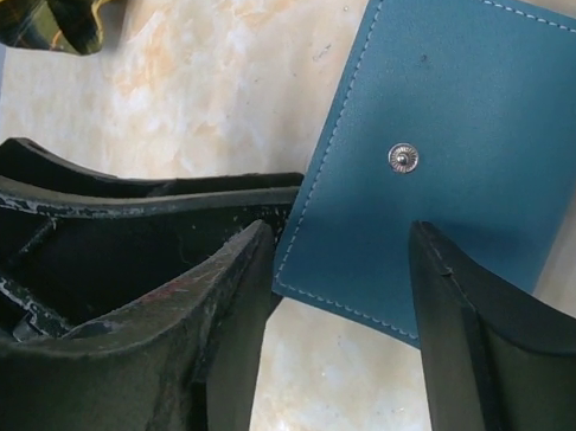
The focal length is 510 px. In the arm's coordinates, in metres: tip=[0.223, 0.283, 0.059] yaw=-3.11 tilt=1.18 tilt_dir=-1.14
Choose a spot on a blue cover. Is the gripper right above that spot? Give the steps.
Blue cover: at (480, 79)
Where the gripper would land: (350, 231)
Offset right in the image ≈ 0.037 m
Offset up in the image ≈ 0.041 m
Image right, in the arm's axes = (cos(yaw), sin(yaw)) = (cos(-3.11), sin(-3.11)) = (-1.000, -0.032)
Image up, in the arm's axes = (-sin(yaw), cos(yaw)) = (0.032, -1.000)
Move = offset right × image right + offset up × image up = 0.037 × (-1.000, -0.032) + 0.041 × (0.032, -1.000) = (-0.036, -0.042) m
Goal = tip + move = (0.223, 0.283) + (-0.036, -0.042) = (0.187, 0.241) m
Distance to move = √((-0.036)² + (-0.042)²) = 0.055 m
Lined up (within 0.02 m)? 0.055 ≥ 0.02, so no
